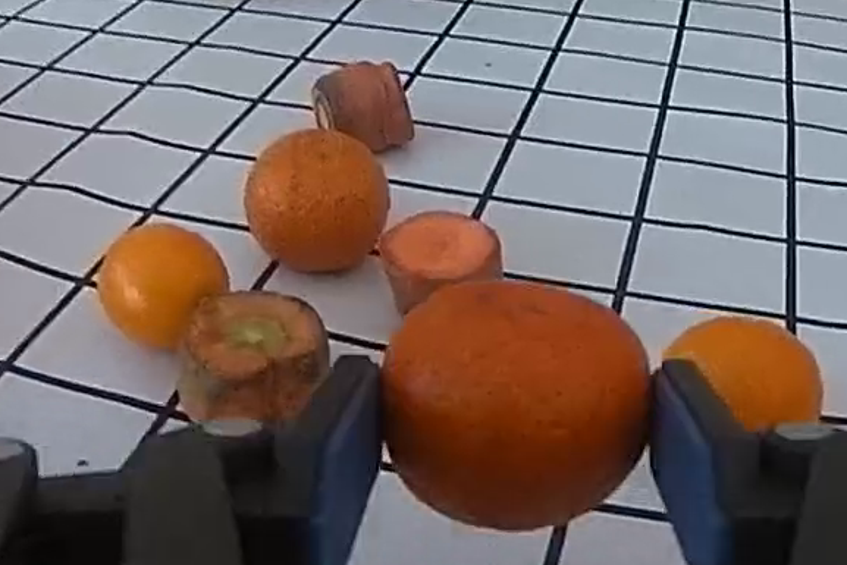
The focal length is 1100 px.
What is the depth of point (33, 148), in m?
0.350
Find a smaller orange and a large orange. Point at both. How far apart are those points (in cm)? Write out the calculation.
Smaller orange: at (157, 270), depth ≈ 25.1 cm
Large orange: at (515, 389), depth ≈ 13.1 cm
Difference across the image ≈ 8.6 cm
Depth difference = 25.1 - 13.1 = 12.0 cm
Total distance = √(difference across the image² + depth difference²) = √(8.6² + 12.0²) = 14.8 cm
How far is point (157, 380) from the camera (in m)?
0.253
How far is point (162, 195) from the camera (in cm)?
33.0
